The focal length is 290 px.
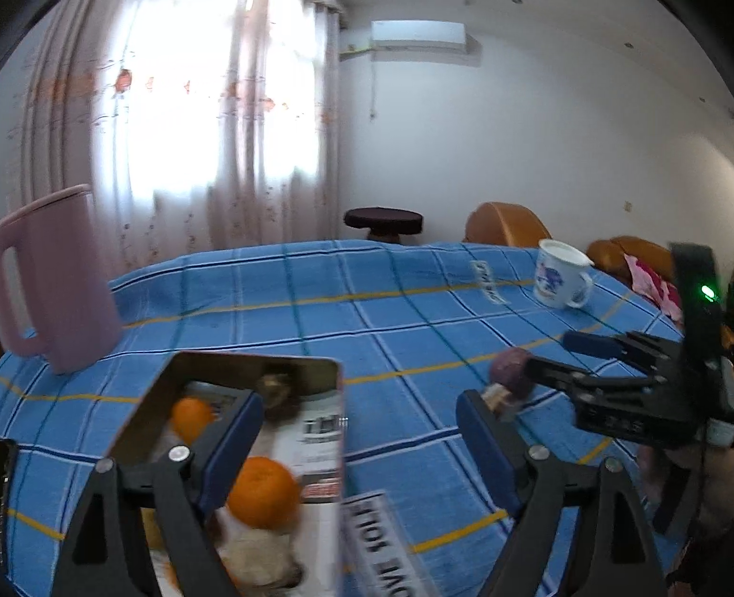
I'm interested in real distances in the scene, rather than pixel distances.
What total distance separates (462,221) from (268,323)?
2381 mm

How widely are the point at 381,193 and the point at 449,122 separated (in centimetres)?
90.0

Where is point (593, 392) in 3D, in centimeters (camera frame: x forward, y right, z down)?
(11.8, 12.7, 4.9)

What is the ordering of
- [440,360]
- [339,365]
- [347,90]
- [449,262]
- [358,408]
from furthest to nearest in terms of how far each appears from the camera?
[347,90] → [449,262] → [440,360] → [358,408] → [339,365]

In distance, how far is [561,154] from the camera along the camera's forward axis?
191.3 cm

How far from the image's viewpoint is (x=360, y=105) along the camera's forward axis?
2177 mm

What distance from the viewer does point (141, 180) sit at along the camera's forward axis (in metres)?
0.750

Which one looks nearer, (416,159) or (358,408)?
(358,408)

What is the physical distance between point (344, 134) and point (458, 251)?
2.331m

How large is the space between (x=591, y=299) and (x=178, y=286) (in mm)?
684

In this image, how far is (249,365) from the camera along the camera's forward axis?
21.4 cm

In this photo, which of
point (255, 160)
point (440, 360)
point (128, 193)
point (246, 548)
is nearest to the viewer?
point (246, 548)

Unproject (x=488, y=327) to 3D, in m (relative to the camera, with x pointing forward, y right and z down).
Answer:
(0.353, 0.158, 0.036)

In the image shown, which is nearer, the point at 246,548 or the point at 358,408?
the point at 246,548

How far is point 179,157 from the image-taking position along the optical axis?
0.904 meters

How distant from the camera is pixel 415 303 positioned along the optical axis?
0.401 m

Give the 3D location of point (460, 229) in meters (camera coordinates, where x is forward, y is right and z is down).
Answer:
(2.429, 0.822, -0.612)

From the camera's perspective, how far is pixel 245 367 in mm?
215

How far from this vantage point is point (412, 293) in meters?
0.418

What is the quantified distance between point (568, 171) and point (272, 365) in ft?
9.296

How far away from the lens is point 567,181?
78.56 inches

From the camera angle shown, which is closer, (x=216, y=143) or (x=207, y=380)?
(x=207, y=380)

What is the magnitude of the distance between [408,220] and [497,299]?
1.693m
